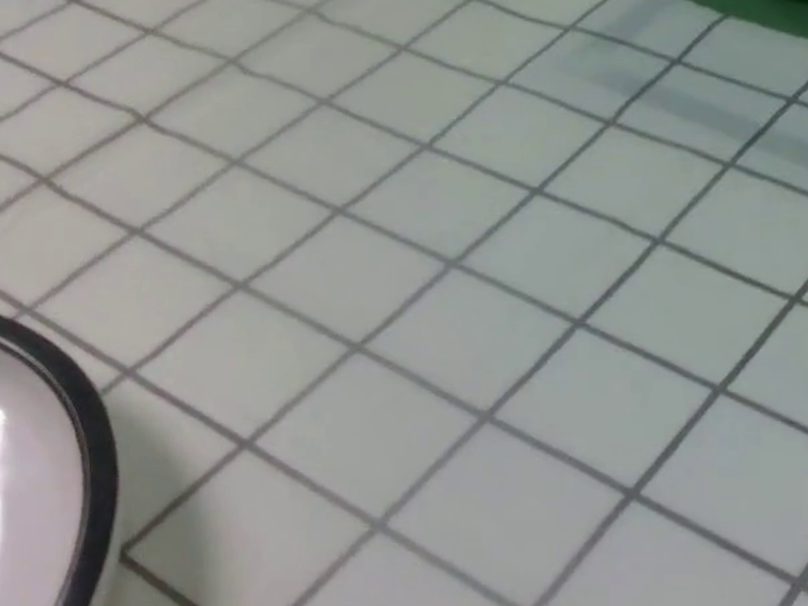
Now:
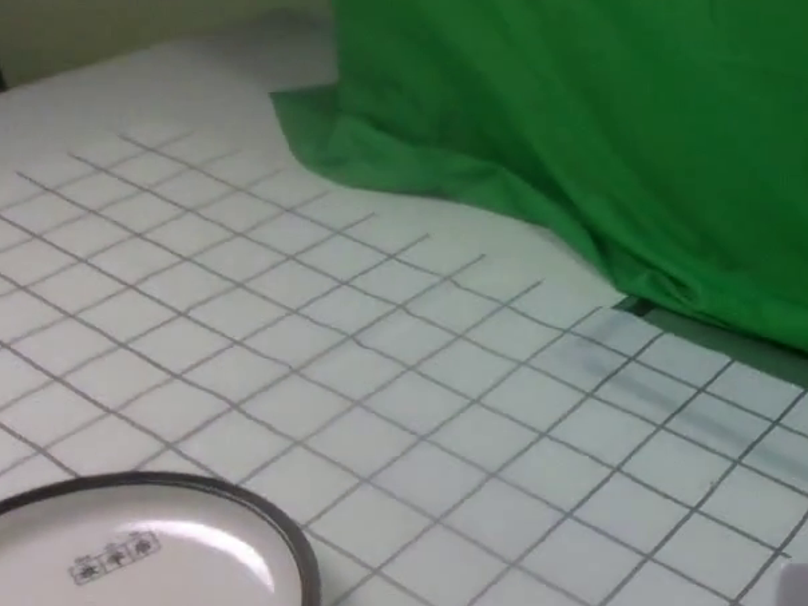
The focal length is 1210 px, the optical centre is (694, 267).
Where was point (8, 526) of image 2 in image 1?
out of view
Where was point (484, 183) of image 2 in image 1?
out of view
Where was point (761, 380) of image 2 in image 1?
out of view
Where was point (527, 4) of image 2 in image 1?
out of view
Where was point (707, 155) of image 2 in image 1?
out of view
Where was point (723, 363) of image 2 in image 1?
out of view
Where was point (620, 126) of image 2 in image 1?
out of view
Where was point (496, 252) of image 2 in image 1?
out of view
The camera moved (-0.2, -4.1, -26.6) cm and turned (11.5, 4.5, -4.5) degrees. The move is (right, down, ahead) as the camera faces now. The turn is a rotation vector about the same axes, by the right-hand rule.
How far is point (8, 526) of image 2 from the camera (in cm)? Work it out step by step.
Same point in image 1: out of view, so can't triangulate
Depth by eye: about 53.3 cm
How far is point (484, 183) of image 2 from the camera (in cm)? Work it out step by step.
Same point in image 1: out of view, so can't triangulate
Depth by eye: about 85.8 cm
